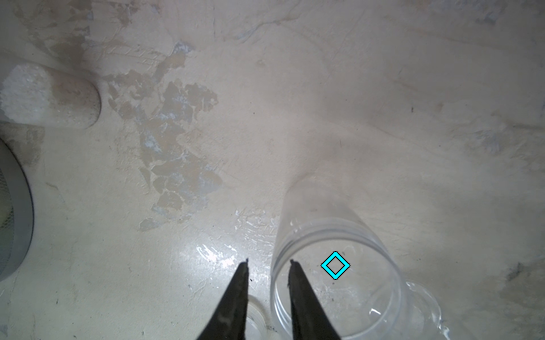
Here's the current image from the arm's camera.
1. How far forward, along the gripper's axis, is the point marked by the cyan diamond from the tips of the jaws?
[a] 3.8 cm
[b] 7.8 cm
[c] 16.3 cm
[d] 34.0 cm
[b] 7.8 cm
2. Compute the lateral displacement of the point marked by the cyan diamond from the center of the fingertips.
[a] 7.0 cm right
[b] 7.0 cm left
[a] 7.0 cm right
